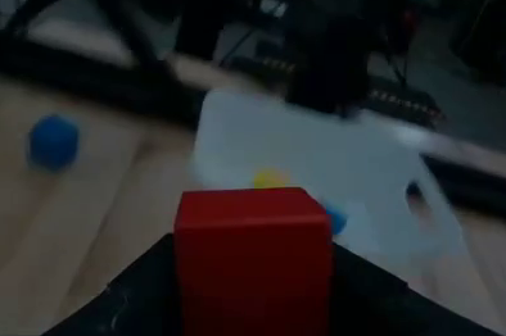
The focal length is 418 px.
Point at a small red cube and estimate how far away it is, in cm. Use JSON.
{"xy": [252, 264], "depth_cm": 8.0}
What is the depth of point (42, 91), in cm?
44.2
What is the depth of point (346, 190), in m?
0.394
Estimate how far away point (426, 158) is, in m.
0.512
